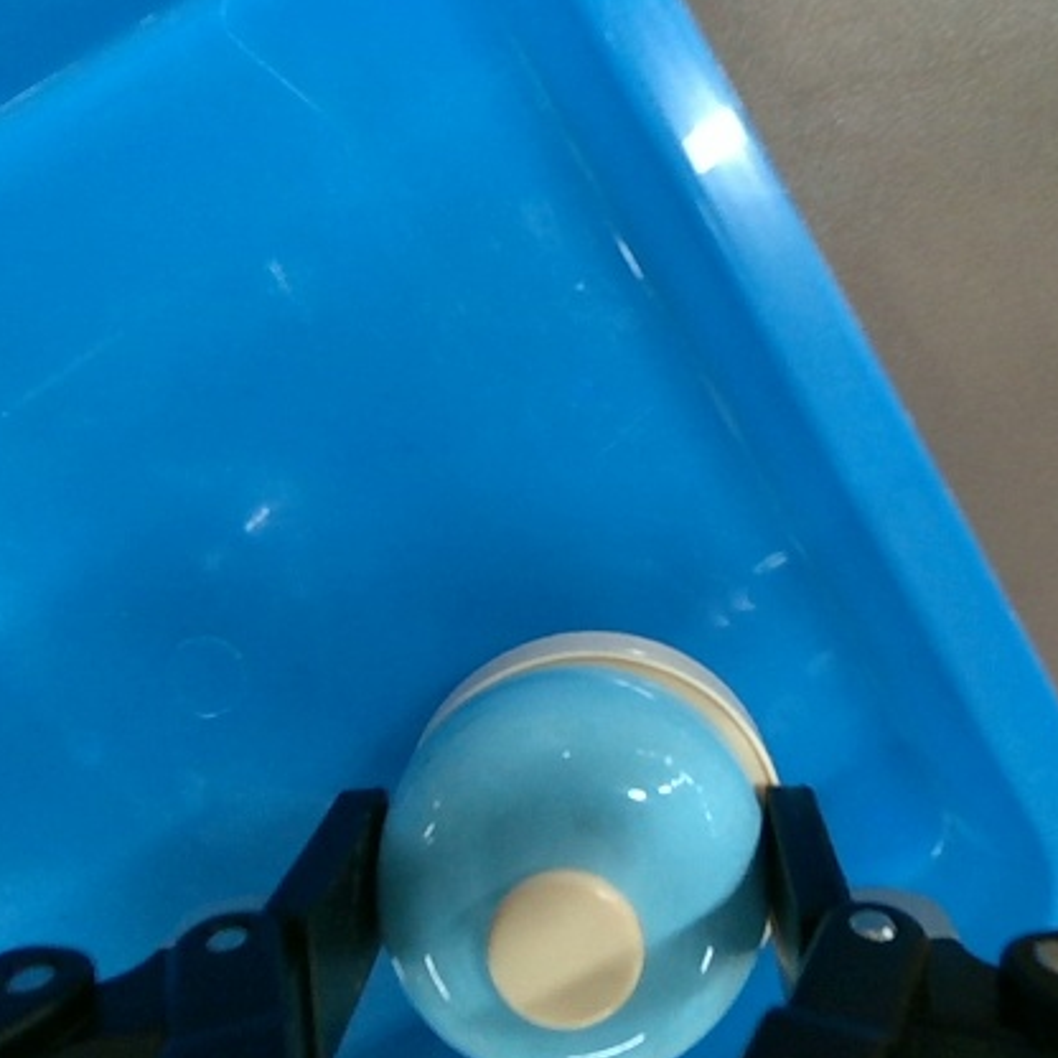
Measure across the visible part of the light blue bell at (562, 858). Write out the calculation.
True size ~ 5.2 cm
Edges: (385, 852), (759, 865)
Apparent size = sqrt((759 - 385)**2 + (865 - 852)**2) = 374 px
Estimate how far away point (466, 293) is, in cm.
18.5
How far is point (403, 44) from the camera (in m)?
0.179
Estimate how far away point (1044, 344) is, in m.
0.191
